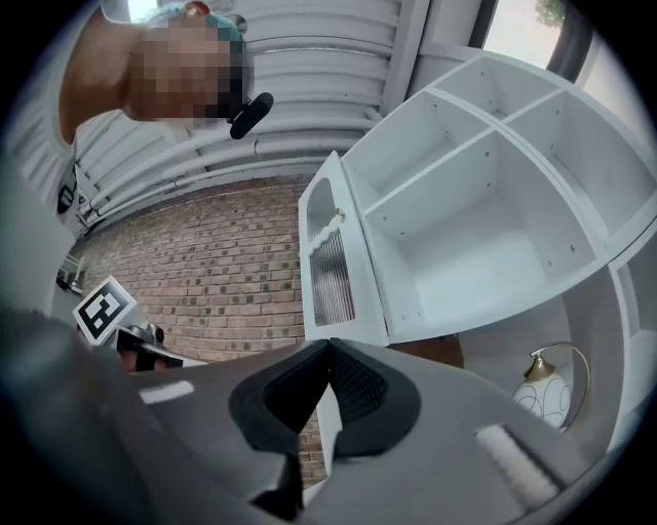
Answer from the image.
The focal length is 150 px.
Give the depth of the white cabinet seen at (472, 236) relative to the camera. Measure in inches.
14.2 inches
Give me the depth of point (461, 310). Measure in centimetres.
36.1 centimetres
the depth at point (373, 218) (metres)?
0.413 metres
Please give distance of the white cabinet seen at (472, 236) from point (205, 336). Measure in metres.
1.197 metres
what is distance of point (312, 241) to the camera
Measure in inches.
21.3 inches
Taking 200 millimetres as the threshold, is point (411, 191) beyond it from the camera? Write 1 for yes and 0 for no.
1
